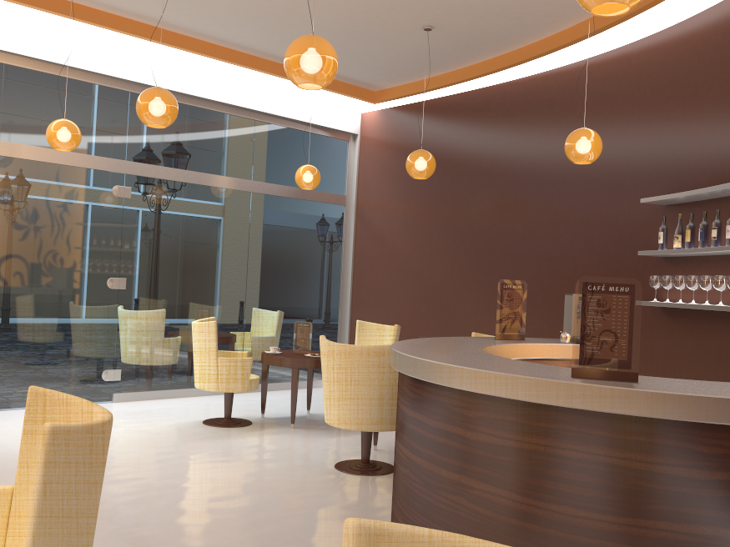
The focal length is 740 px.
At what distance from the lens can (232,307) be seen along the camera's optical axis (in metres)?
9.07

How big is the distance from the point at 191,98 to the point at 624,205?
16.3ft

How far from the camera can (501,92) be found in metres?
8.40

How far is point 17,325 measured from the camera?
739 cm

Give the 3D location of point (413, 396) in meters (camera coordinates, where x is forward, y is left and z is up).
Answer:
(3.66, -0.24, -0.61)

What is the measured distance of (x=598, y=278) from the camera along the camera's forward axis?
118 inches

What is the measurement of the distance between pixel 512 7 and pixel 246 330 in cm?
490

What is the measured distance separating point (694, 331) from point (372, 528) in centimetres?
528

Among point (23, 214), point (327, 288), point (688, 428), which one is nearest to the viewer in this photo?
point (688, 428)

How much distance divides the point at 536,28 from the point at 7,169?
211 inches

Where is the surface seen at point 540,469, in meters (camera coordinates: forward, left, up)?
(2.95, -0.70, -0.79)

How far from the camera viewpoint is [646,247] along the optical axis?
653 cm

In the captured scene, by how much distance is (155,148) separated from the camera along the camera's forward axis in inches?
328

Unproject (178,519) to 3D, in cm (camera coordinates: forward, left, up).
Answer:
(434, 109, -144)

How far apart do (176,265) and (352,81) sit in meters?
3.22

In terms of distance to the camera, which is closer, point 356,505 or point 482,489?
point 482,489

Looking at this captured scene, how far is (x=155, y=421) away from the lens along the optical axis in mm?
7174

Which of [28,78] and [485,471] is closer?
[485,471]

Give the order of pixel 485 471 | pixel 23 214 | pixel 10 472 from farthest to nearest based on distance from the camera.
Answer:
pixel 23 214, pixel 10 472, pixel 485 471

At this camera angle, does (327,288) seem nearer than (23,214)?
No

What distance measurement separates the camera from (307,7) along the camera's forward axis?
6946 millimetres

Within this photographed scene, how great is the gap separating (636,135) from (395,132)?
147 inches

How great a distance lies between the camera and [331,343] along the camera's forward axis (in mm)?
5532
